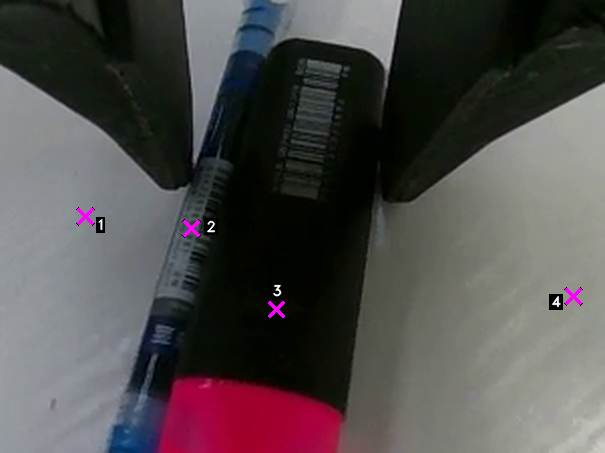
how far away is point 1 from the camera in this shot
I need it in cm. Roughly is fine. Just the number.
15
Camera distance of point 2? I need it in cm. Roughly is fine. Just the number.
14
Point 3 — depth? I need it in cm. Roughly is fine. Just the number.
13
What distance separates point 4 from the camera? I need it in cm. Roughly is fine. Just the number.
14
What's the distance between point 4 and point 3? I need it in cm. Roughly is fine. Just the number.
5
